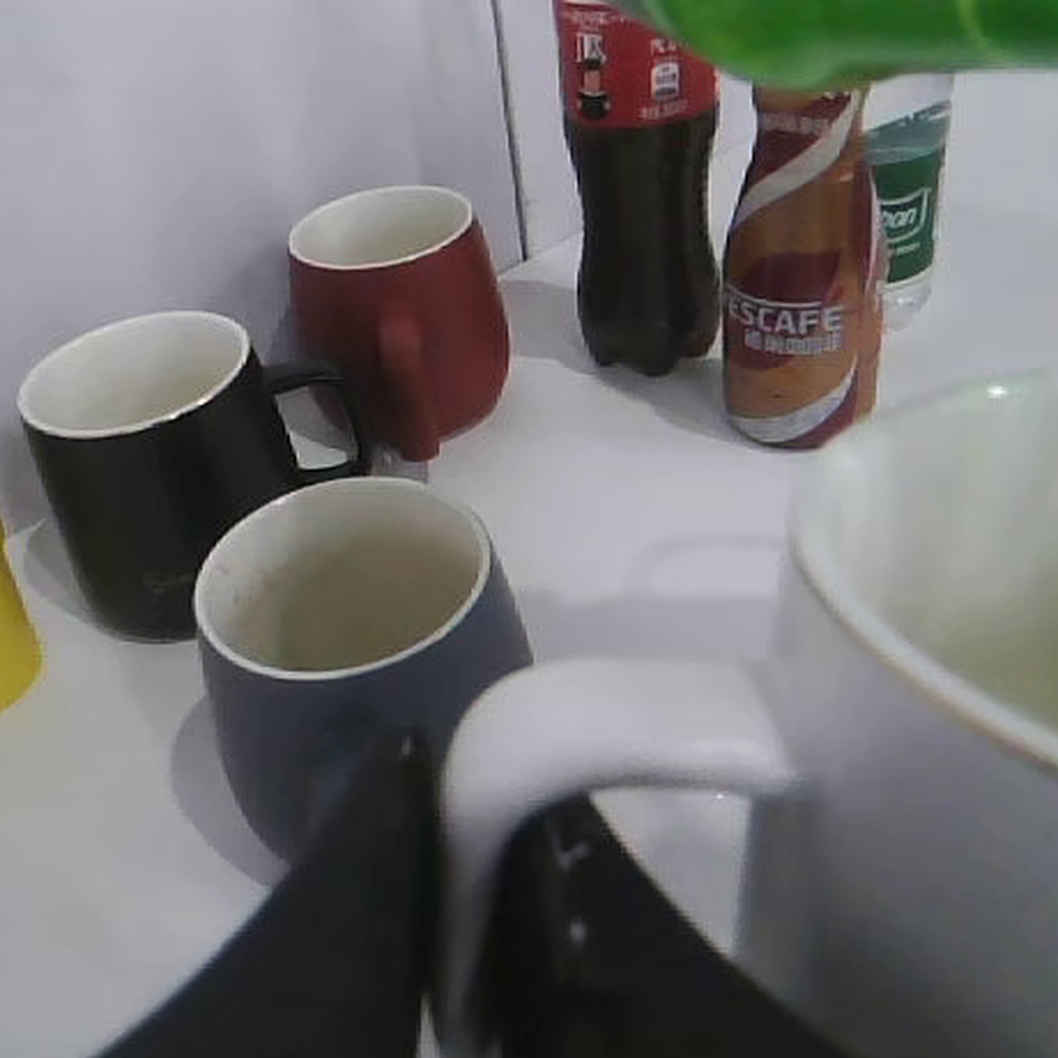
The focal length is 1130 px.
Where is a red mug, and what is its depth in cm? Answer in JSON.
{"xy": [396, 300], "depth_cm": 43.9}
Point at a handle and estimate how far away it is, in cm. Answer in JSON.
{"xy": [555, 734], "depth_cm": 9.4}
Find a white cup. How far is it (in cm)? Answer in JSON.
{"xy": [932, 599], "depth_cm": 12.7}
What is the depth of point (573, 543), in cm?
41.3
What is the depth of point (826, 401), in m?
0.42
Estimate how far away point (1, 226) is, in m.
0.43
